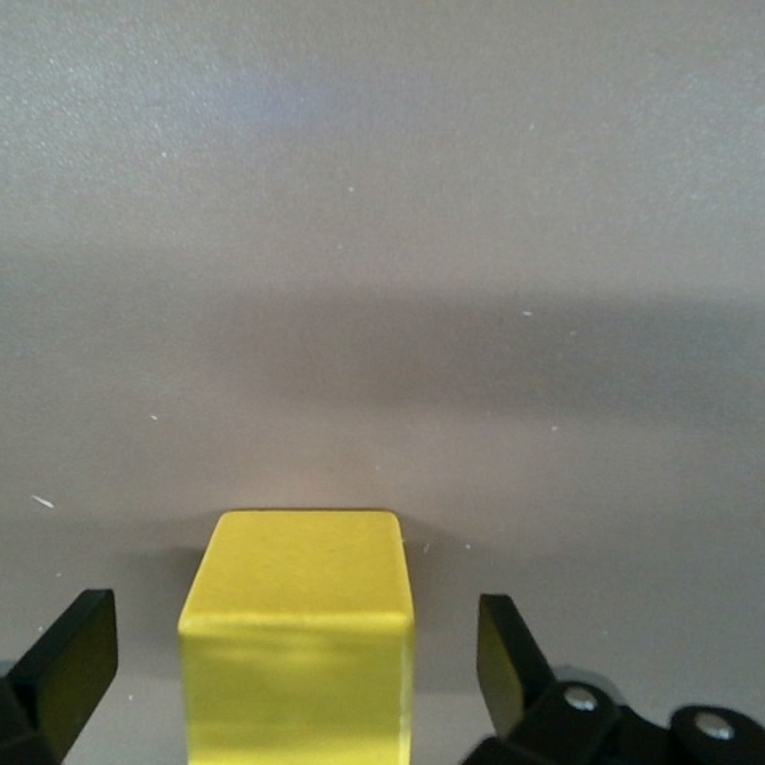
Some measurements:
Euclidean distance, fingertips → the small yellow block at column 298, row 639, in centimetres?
3.7 cm.
